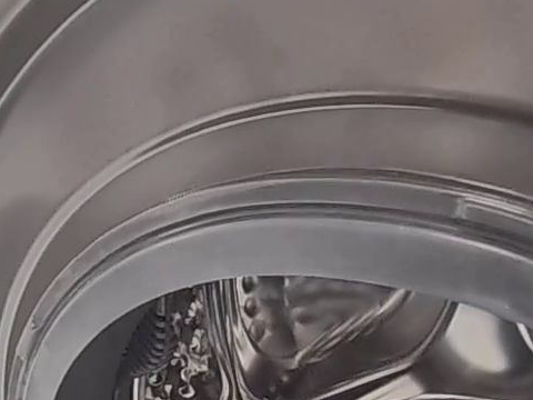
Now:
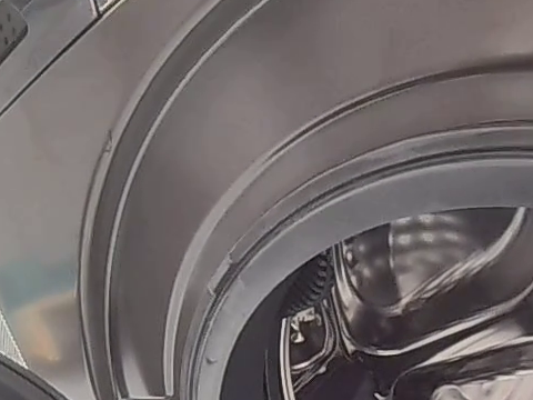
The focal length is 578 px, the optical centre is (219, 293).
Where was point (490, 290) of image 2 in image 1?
[388, 345]
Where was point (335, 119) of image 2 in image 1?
[121, 168]
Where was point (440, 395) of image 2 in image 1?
out of view
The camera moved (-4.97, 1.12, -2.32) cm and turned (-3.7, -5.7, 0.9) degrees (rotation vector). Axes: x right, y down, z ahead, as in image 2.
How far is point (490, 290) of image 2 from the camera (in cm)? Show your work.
Match in image 1: (388, 345)
Lens distortion: too large to triangulate
Estimated depth ≈ 46.3 cm
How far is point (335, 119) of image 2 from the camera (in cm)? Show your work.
Match in image 1: (121, 168)
Lens distortion: too large to triangulate
Estimated depth ≈ 18.0 cm
